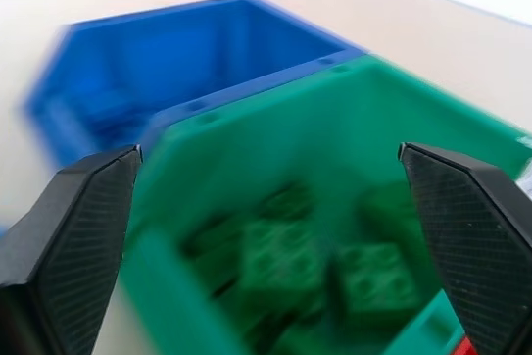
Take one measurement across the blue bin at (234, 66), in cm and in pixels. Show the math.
Physical span ≈ 20.3 cm
Endpoints: (27, 103), (353, 46)
Span in the image = √((353 - 27)² + (103 - 46)²) = 331 px
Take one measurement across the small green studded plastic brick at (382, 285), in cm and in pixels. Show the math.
Physical span ≈ 3.5 cm
Endpoints: (339, 290), (413, 282)
Span in the image = √((413 - 339)² + (290 - 282)²) = 74 px
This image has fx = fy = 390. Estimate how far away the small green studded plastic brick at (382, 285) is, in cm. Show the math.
Depth = focal length · physical span / span in the image = 390 · 3.5 / 74 = 18.4 cm
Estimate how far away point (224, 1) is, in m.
0.29
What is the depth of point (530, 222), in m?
0.06
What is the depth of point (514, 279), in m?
0.06
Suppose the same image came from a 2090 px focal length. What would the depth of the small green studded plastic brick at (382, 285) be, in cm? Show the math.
Depth = focal length · physical span / span in the image = 2090 · 3.5 / 74 = 98.9 cm
